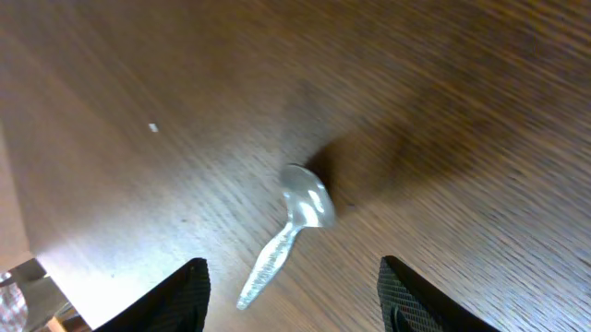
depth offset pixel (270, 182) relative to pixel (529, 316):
1.6 in
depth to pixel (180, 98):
6.0 in
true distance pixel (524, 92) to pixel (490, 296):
2.7 in
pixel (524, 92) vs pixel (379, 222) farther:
Pixel (379, 222)
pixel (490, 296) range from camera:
4.0 in
